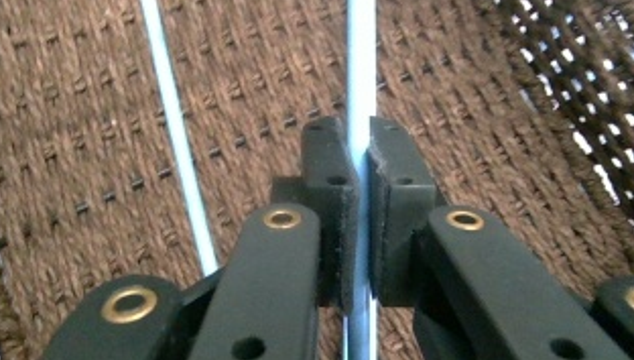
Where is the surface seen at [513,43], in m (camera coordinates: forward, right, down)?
(0.222, 0.099, -0.068)

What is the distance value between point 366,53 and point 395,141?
24mm

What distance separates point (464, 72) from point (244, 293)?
0.619ft

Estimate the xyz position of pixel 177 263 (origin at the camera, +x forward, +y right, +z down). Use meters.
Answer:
(0.169, -0.054, 0.032)

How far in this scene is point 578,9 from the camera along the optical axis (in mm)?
186

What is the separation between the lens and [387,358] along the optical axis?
0.17 meters

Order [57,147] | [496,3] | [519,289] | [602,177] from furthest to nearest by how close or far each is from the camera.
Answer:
[496,3]
[602,177]
[57,147]
[519,289]

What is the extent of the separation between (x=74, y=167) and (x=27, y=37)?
0.06 m

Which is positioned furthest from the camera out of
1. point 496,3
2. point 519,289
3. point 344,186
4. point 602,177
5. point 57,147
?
point 496,3

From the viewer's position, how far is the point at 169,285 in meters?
0.07

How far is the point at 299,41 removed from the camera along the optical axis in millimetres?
207

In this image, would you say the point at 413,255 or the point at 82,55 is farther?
the point at 82,55

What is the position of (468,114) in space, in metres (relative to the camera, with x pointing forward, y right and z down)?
(0.210, 0.072, -0.031)

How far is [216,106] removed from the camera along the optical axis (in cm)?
19.1

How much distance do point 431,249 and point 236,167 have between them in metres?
0.12

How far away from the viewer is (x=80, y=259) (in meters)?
0.16

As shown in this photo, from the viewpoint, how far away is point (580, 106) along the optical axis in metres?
0.20

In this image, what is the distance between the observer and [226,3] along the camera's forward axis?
0.681 ft

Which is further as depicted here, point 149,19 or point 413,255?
point 149,19

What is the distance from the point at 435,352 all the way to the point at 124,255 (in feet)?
0.43

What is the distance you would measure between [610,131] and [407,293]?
155mm

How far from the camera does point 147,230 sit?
0.17m
